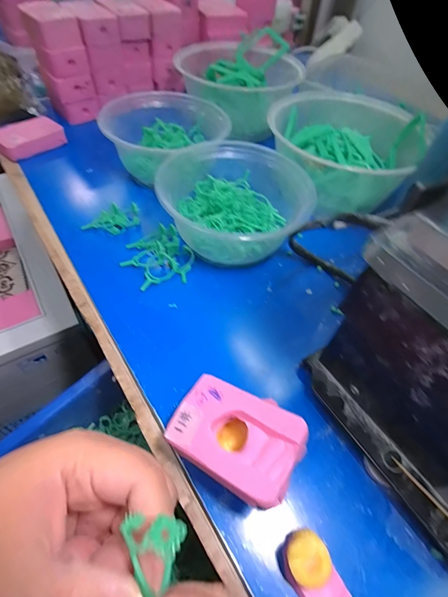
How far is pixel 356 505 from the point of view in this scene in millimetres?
189

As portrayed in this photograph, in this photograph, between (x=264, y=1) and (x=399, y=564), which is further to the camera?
(x=264, y=1)

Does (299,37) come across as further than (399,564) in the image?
Yes

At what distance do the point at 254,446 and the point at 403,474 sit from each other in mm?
94

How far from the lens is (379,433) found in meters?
0.200

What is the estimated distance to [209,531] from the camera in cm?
18.0

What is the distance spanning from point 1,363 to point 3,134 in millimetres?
277

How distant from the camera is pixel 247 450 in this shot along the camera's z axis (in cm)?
16.9

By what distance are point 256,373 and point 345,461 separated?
8.2 cm

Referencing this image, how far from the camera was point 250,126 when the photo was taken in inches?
16.89

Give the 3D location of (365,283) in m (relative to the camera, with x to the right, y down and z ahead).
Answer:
(0.070, -0.007, 0.158)

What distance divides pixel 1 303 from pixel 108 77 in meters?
0.349

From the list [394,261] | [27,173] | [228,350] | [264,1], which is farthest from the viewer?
[264,1]

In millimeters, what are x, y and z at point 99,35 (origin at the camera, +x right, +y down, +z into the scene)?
(-153, -324, 393)

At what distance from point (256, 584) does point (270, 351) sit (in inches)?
5.53

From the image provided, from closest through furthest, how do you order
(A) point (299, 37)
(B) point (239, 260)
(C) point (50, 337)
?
(B) point (239, 260) < (C) point (50, 337) < (A) point (299, 37)

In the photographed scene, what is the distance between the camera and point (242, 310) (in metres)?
0.271

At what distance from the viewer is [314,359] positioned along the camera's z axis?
0.230m

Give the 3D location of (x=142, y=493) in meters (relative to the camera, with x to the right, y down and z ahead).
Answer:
(-0.033, 0.078, 0.127)

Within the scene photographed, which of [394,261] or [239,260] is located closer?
[394,261]

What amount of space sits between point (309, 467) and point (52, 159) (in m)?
0.425

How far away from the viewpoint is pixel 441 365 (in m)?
0.140

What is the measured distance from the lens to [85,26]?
1.239ft
